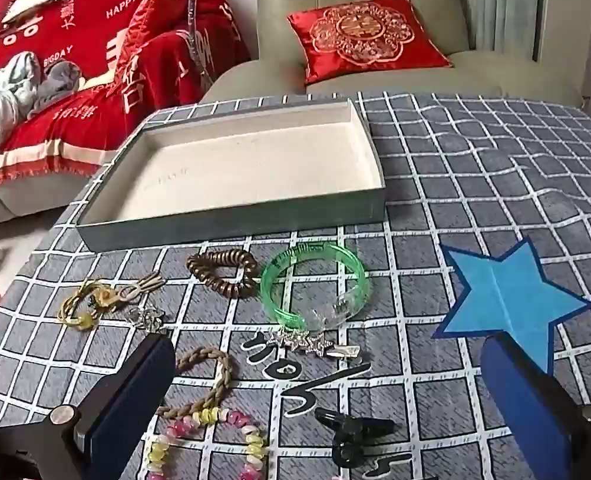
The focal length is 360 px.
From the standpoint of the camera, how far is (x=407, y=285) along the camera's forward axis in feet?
0.823

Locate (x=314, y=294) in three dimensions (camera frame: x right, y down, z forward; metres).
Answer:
(0.013, 0.039, 0.258)

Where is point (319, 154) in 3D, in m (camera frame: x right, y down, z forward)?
(0.026, -0.096, 0.398)

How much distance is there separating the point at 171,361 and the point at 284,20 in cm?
127.5

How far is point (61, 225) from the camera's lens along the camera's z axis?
0.367 metres

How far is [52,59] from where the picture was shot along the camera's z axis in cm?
130.6

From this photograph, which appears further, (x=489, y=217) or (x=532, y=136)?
(x=532, y=136)

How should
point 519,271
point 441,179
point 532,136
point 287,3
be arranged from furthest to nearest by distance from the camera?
point 287,3 > point 532,136 > point 441,179 > point 519,271

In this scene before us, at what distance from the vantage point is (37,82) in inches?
48.90

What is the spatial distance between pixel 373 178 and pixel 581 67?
1.313 m

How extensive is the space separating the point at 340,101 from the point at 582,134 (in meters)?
0.365

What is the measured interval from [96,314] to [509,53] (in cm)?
125.8

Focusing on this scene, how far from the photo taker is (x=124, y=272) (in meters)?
0.302

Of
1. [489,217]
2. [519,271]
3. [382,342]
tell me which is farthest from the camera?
[489,217]

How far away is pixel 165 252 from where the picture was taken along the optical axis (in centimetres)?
31.3

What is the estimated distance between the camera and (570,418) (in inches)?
2.12

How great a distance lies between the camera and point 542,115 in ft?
1.440

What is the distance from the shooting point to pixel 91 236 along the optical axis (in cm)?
31.1

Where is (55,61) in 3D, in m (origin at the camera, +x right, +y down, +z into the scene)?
(-1.177, -0.840, 1.309)

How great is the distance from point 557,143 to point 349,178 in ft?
0.982

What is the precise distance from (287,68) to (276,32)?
0.266 m

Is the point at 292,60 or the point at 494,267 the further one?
the point at 292,60
